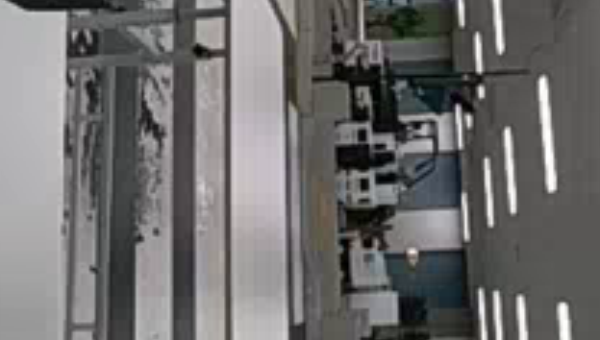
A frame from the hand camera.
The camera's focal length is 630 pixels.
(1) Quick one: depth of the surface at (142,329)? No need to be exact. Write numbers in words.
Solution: Nine feet
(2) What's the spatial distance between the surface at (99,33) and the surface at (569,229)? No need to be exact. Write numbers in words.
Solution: Sixteen feet
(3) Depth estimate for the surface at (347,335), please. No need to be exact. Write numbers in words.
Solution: Twenty-two feet
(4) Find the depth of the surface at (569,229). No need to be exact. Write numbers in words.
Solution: Nineteen feet
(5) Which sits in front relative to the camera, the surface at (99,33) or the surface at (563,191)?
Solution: The surface at (99,33)
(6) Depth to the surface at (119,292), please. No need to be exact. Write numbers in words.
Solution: Eight feet
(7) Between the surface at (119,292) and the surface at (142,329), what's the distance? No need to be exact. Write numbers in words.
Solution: One foot
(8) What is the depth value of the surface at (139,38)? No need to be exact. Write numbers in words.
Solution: Six feet
